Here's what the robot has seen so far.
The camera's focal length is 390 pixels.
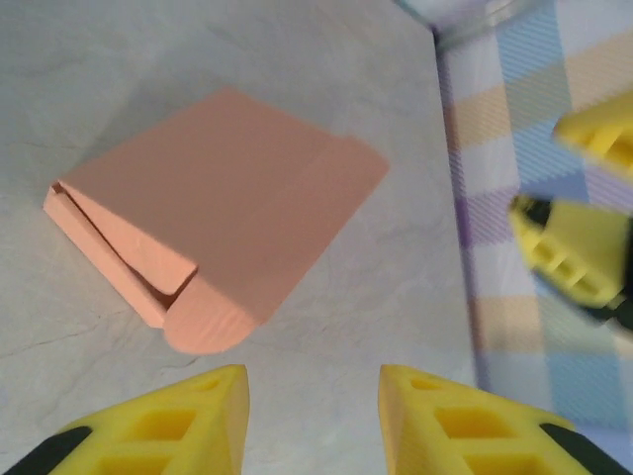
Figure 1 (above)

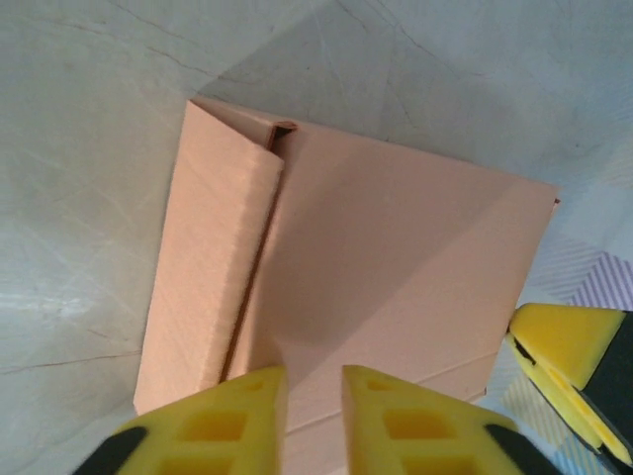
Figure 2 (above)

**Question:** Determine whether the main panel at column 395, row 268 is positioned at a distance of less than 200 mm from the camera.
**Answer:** yes

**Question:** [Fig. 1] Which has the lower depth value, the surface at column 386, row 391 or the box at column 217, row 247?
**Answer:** the surface at column 386, row 391

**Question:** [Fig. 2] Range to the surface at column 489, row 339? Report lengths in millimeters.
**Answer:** around 168 mm

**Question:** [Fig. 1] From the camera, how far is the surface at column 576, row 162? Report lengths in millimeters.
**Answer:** around 565 mm

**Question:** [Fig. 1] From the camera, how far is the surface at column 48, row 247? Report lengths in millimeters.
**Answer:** around 235 mm

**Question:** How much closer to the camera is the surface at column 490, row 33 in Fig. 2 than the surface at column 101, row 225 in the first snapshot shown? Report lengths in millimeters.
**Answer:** 56 mm

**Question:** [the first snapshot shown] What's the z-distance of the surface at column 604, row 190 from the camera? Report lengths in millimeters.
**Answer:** around 539 mm

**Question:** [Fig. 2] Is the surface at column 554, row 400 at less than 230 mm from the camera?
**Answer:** yes

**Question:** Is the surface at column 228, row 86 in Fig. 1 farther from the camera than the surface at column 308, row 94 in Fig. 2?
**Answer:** yes

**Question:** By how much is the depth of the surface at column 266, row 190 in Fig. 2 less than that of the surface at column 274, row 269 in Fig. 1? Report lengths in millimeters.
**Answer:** 115 mm

